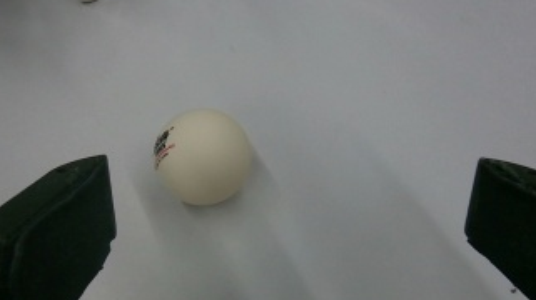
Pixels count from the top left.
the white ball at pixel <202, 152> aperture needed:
4 cm
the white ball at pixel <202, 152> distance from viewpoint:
13 cm
